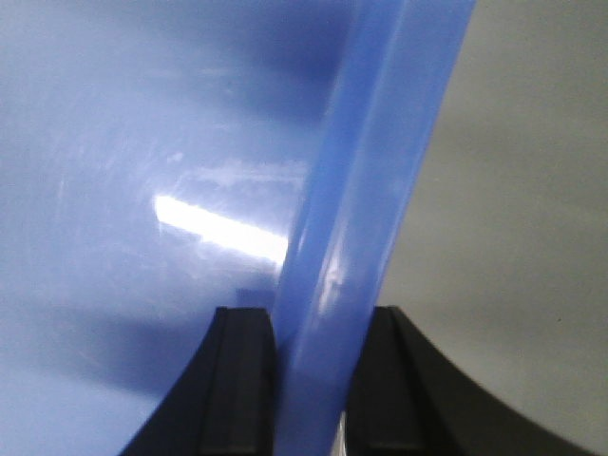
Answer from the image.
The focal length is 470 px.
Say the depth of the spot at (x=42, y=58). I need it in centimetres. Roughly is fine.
approx. 14 centimetres

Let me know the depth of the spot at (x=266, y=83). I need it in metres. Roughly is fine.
approx. 0.14 metres

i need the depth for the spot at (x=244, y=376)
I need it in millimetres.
approx. 82 millimetres

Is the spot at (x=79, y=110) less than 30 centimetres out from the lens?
yes

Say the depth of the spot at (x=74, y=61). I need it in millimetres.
approx. 138 millimetres

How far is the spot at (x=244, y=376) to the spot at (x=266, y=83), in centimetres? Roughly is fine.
approx. 9 centimetres

